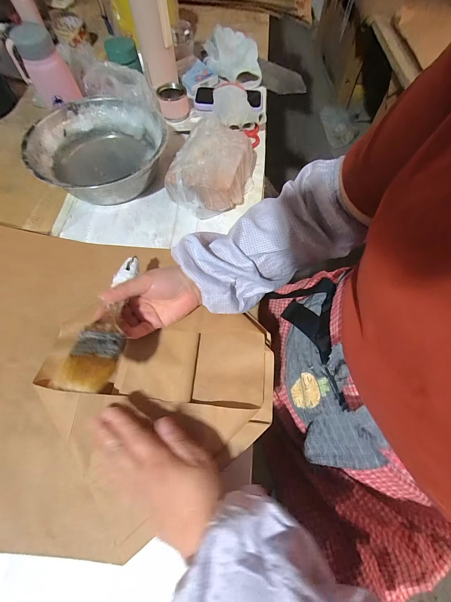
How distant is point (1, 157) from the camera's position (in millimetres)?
498

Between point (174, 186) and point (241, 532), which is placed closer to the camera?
point (241, 532)

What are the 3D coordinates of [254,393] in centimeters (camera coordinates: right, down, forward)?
(3.5, 11.1, 29.4)

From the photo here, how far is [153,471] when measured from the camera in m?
0.225

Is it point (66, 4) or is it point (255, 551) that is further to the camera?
point (66, 4)

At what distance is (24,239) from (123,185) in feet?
0.582

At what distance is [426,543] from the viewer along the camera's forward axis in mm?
297

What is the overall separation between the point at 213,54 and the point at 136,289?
70.3 cm

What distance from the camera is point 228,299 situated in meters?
0.310

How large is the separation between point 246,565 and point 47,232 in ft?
1.674

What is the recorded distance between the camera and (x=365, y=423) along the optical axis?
212 mm

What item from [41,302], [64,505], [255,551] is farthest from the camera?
[41,302]

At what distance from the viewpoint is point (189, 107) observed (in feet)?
1.825

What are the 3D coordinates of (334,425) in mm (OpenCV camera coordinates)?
(121, 138, 273)

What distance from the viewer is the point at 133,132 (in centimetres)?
47.6

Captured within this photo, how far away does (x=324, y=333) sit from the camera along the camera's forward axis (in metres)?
0.307

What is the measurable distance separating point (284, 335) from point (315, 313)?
8.4 centimetres

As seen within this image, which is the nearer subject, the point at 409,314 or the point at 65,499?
the point at 409,314

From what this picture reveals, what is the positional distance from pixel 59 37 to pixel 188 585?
1070mm

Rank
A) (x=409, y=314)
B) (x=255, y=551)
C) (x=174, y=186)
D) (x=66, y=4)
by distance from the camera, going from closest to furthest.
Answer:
1. (x=409, y=314)
2. (x=255, y=551)
3. (x=174, y=186)
4. (x=66, y=4)

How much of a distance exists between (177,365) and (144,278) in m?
0.116

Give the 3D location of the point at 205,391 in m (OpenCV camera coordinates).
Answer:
(-0.024, 0.112, 0.306)

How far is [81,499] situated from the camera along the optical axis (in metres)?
0.257
